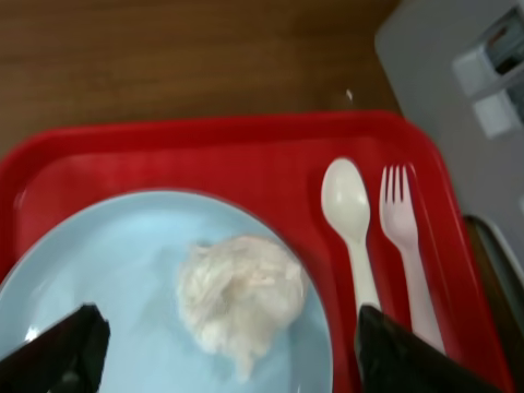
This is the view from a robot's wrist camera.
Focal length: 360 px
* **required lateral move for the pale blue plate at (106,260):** left
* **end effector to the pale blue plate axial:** 10 centimetres
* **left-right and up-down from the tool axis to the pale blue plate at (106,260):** left: 7 centimetres, down: 5 centimetres
